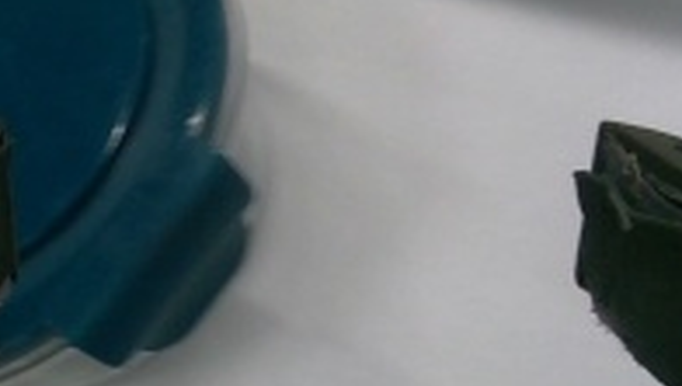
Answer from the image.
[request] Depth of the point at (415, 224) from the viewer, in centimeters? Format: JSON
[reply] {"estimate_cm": 21.5}
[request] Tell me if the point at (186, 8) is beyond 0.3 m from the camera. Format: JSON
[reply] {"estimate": false}
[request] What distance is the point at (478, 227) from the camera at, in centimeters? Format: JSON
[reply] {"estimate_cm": 21.0}
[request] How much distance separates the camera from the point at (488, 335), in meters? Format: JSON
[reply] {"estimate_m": 0.197}
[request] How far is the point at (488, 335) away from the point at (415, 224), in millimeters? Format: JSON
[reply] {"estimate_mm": 35}
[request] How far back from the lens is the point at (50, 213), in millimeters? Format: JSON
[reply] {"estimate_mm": 161}
